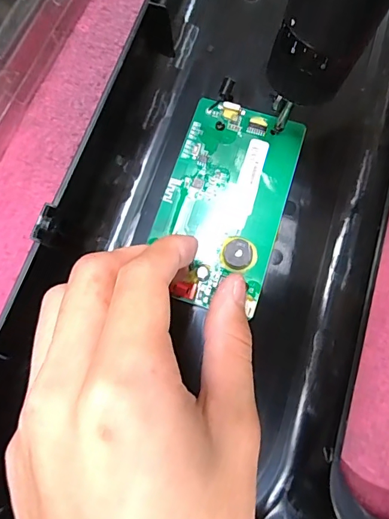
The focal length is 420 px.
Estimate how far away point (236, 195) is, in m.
0.210
